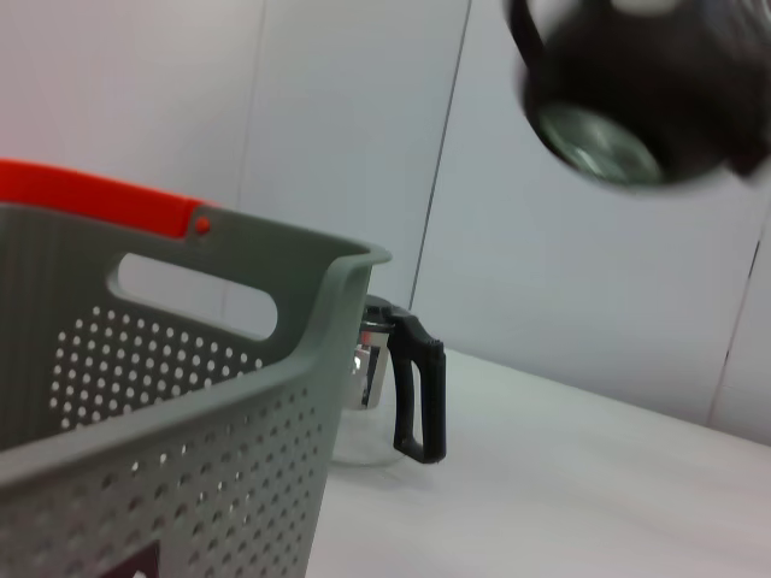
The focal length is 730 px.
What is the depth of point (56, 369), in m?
0.43
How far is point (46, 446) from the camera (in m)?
0.17
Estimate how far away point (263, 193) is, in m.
0.67
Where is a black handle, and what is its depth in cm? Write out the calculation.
Location: (411, 343)
Opposite edges: (416, 317), (416, 460)
Span in pixels = 460 - 317 = 143 px
Physical span ≈ 10.6 cm
Depth = focal length × physical span / span in pixels = 730 × 10.6 / 143 = 54.1 cm
